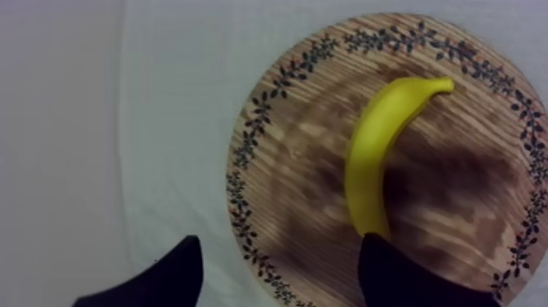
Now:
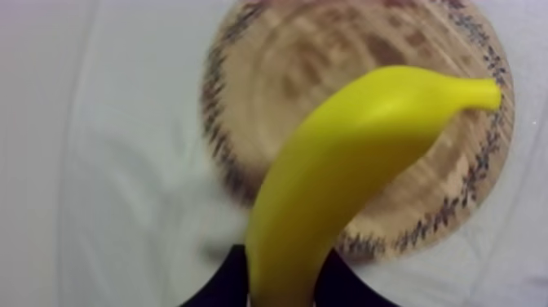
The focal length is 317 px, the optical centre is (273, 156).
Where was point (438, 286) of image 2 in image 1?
out of view
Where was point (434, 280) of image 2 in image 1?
out of view
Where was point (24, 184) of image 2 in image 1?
out of view
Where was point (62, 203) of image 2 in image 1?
out of view
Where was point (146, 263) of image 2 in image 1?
out of view
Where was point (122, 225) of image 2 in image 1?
out of view
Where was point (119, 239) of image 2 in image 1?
out of view
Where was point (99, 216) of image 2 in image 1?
out of view
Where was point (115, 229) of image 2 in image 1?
out of view
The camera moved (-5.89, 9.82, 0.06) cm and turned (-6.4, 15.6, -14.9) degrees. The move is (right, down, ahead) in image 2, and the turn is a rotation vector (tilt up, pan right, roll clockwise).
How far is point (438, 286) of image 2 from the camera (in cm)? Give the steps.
Match in image 1: out of view, so can't triangulate
Depth ≈ 31.5 cm
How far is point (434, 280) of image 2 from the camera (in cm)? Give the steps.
Match in image 1: out of view, so can't triangulate
Depth ≈ 31.6 cm
